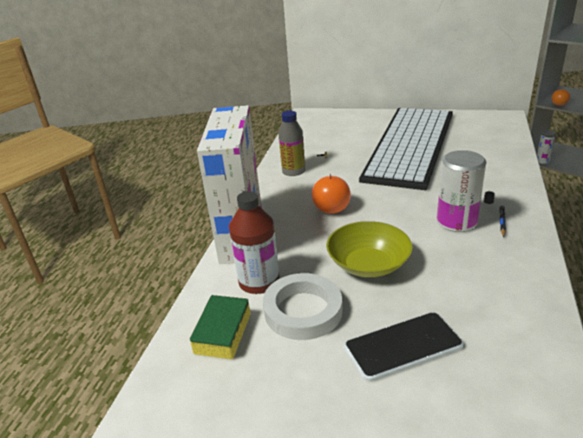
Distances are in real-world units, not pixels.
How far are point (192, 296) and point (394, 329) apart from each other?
0.306 metres

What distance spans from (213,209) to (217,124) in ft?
0.440

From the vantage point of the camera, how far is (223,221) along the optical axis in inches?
31.89

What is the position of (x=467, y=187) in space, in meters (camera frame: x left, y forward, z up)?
(-0.274, 0.834, 0.049)

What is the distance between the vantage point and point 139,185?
8.912 ft

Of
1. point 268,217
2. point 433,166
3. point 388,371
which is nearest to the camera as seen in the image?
point 388,371

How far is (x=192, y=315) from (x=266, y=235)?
0.165 meters

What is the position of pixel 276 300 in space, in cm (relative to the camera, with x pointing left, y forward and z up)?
(2.2, 75.2, -11.7)

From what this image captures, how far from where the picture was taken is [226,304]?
0.732 m

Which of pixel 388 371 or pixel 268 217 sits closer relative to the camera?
pixel 388 371

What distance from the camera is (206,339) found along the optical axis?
679mm

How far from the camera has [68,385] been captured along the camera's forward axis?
5.367 ft

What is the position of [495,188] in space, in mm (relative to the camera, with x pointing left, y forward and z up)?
(-377, 991, 57)

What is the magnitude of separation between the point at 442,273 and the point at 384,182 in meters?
0.271

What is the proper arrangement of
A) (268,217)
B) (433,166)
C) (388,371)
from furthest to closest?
(433,166) → (268,217) → (388,371)

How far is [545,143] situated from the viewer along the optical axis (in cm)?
249.8

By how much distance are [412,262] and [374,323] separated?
14.8cm

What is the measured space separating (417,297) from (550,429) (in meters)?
0.236

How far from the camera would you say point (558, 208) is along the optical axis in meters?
2.263

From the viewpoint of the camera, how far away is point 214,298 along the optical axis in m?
0.744

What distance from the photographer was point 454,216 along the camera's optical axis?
2.849 feet
